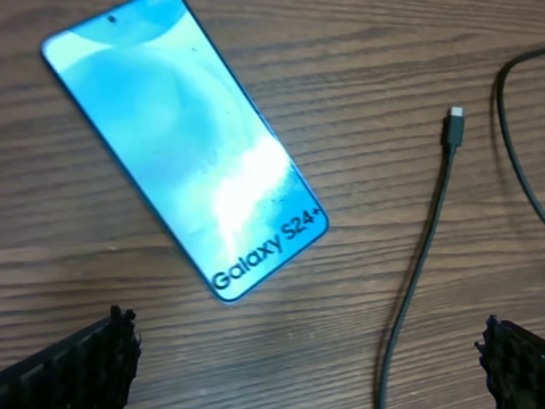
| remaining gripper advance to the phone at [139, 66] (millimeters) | 125 |
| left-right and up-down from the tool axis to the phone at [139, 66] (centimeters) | left: 8.7; up: 5.4 |
